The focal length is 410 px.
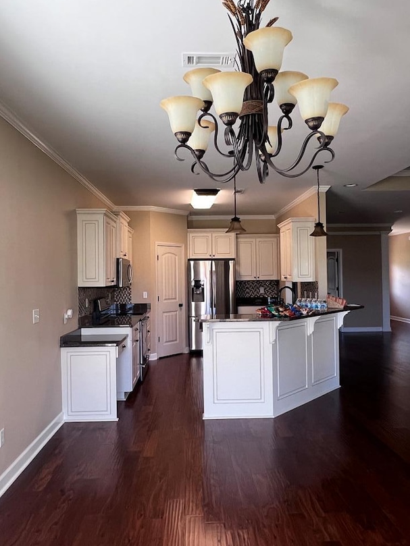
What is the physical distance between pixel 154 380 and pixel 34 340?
2485mm

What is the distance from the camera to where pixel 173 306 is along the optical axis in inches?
286

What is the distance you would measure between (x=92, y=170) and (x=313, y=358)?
3.30 meters

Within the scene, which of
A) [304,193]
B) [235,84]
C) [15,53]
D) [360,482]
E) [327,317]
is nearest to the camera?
[235,84]

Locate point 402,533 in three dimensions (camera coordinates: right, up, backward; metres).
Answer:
(1.07, -1.41, -2.21)

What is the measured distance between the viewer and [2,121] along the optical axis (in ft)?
9.35

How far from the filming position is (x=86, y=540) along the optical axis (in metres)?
2.20

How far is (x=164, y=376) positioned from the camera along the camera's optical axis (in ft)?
18.7

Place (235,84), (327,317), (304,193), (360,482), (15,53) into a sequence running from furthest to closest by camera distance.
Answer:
(304,193)
(327,317)
(360,482)
(15,53)
(235,84)

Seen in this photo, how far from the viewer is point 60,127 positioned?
10.8 ft

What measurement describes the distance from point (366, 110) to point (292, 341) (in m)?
2.35

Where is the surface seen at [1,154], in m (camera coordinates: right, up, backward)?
(-1.42, 0.83, -2.81)

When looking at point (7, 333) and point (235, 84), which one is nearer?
point (235, 84)

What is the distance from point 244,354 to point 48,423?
1.92m

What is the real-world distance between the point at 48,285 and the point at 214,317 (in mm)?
1670

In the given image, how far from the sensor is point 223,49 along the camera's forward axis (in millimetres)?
2230

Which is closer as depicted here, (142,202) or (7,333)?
(7,333)

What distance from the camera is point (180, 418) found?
4.05 meters

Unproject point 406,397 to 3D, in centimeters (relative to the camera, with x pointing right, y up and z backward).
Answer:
(230, -143, -465)

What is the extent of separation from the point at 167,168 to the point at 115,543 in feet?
11.7

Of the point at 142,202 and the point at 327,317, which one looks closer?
the point at 327,317

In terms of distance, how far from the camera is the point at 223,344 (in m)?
4.08

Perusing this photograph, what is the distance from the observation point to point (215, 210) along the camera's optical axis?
7489mm
